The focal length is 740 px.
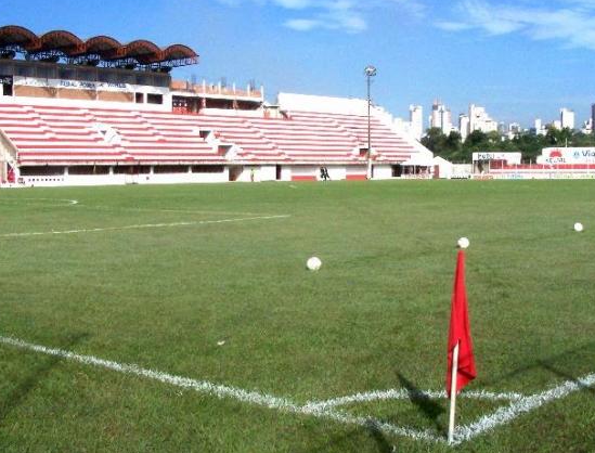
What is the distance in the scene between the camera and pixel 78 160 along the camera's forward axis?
67.2 meters

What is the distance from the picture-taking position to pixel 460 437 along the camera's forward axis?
452cm

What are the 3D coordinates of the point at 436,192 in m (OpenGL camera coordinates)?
(8.41, 2.07, -44.67)

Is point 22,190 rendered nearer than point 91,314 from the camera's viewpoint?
No

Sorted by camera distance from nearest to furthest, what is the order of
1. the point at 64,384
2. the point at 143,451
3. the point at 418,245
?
the point at 143,451 < the point at 64,384 < the point at 418,245

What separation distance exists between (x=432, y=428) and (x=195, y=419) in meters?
1.52

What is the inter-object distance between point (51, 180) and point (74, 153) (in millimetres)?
3973

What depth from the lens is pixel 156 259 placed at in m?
13.3

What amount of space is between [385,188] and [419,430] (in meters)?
49.2

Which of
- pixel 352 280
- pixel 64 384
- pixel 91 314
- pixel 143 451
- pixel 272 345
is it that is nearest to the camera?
pixel 143 451

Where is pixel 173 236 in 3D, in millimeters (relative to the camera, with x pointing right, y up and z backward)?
(-2971, -246, -17860)

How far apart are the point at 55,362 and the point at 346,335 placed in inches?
104

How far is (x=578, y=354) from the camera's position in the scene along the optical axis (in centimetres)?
631

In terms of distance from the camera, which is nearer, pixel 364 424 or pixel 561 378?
pixel 364 424

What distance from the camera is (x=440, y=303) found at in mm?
8722

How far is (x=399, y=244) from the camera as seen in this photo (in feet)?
50.9

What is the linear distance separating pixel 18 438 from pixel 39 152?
64.1m

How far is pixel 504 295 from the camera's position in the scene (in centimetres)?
922

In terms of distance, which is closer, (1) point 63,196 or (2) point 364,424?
(2) point 364,424

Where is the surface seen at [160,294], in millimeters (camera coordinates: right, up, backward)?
(-1759, -872, -9585)

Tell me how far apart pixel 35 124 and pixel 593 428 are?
70.8 m

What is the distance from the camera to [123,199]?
36.3 m

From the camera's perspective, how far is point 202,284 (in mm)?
10373
